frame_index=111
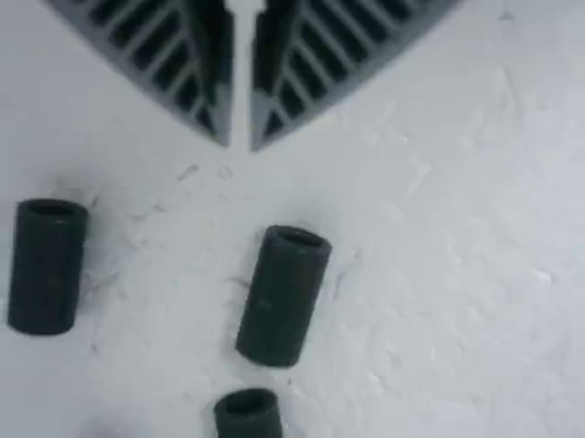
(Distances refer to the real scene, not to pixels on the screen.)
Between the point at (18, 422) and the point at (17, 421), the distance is 0.1cm.
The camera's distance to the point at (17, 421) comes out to 18.6cm.
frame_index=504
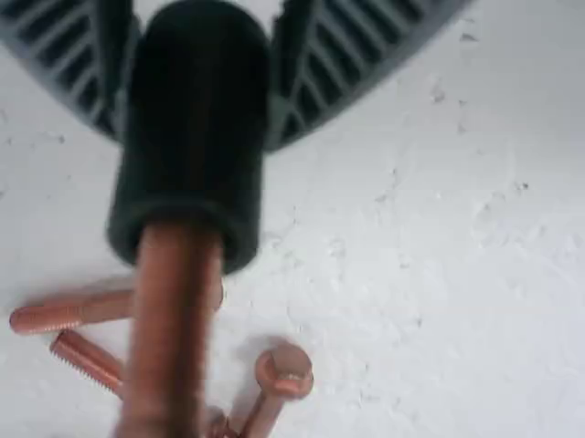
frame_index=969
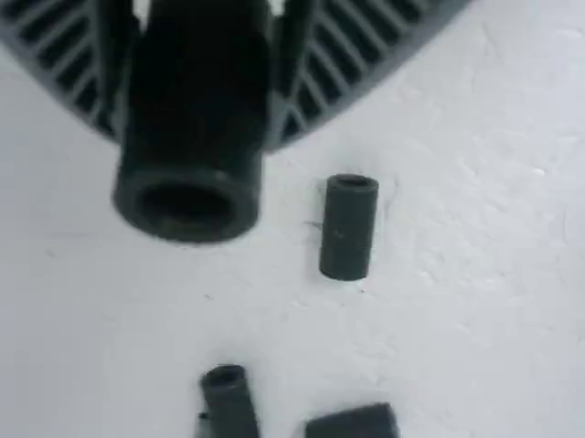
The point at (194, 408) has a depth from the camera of 23.2cm.
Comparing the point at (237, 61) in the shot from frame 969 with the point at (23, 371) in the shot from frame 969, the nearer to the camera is the point at (237, 61) in the shot from frame 969.
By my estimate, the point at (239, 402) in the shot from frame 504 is 21.1cm from the camera.
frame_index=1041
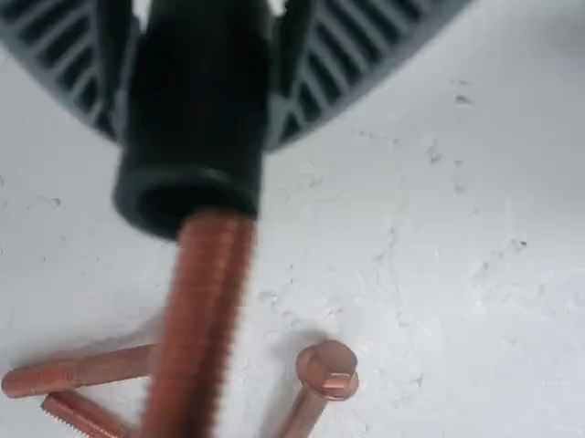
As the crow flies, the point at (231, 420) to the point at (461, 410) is 10.6cm.
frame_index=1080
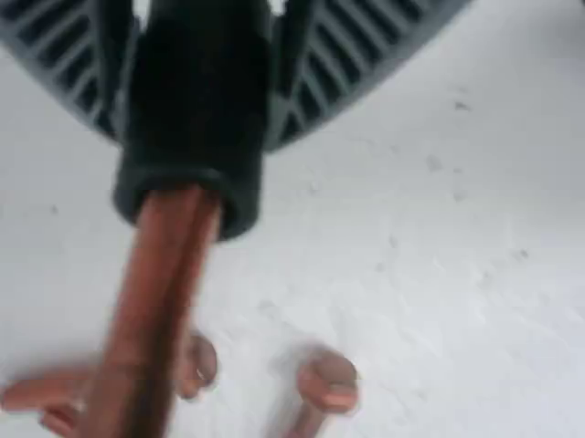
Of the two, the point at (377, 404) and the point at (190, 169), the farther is the point at (377, 404).
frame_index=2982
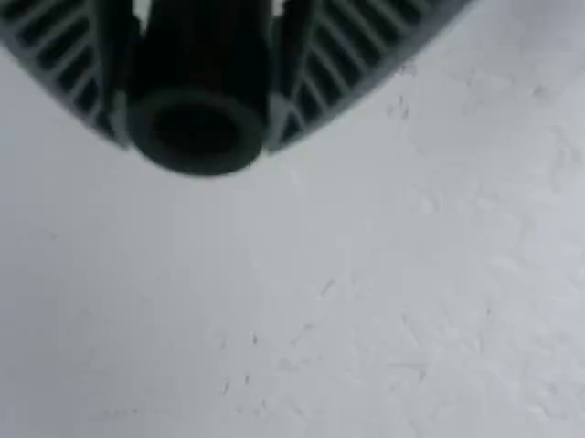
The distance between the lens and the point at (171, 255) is 26.0cm.
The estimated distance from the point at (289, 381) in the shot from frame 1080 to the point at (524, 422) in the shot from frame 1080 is 10.5cm.
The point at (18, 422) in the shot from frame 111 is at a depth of 18.6cm.
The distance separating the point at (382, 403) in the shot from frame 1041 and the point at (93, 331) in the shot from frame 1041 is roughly 13.9cm.
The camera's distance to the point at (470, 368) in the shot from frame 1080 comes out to 19.6cm.
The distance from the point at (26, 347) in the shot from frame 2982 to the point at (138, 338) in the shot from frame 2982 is 6.8cm.
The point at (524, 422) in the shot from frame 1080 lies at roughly 18.3cm from the camera.
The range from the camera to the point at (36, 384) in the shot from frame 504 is 21.6cm.
